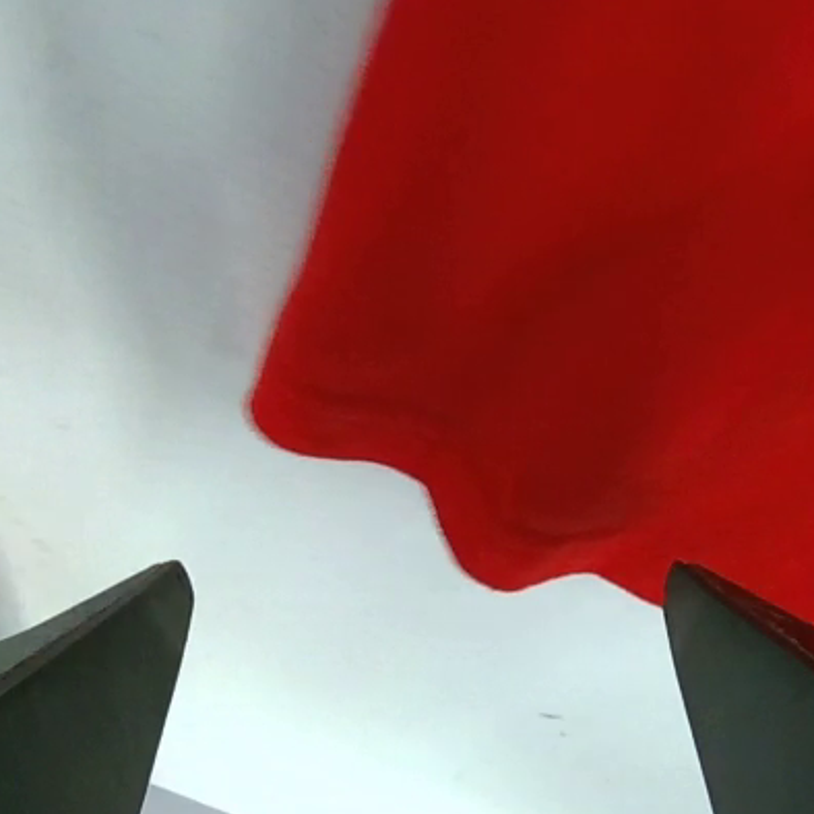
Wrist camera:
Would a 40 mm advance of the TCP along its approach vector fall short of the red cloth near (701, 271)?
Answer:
no
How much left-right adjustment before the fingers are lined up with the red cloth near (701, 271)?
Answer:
right: 43 mm
